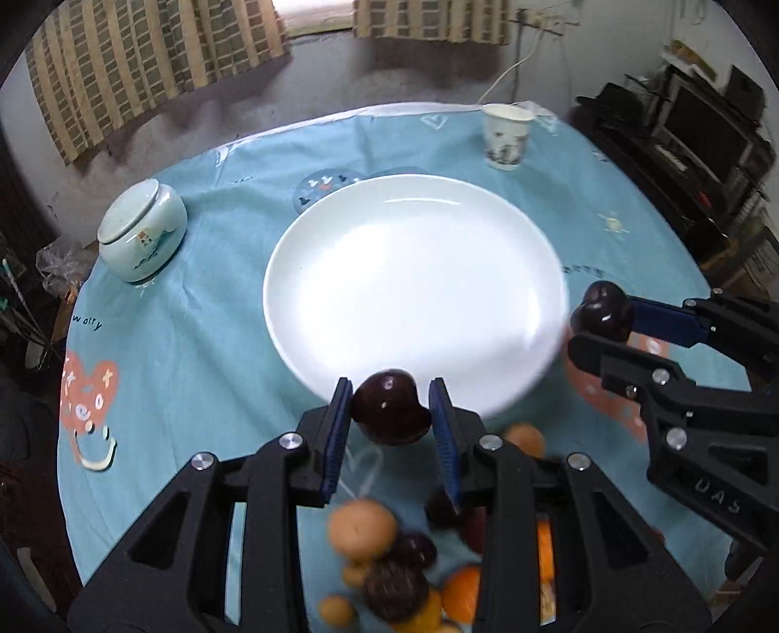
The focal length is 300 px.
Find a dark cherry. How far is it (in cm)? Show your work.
Location: (390, 414)
Edges: (358, 425), (418, 396)
Span in the image = sqrt((418 - 358)^2 + (425 - 396)^2) = 67 px
Physical span ≈ 2.6 cm
Depth = focal length * physical span / span in the image = 300 * 2.6 / 67 = 11.6 cm
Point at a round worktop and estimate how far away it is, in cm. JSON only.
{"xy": [195, 341], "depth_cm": 23.7}
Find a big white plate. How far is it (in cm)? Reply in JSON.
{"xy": [414, 288], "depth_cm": 25.9}
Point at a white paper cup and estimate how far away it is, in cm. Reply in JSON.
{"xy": [507, 137], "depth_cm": 31.3}
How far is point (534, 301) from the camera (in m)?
0.239
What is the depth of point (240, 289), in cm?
26.8
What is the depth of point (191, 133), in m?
0.701
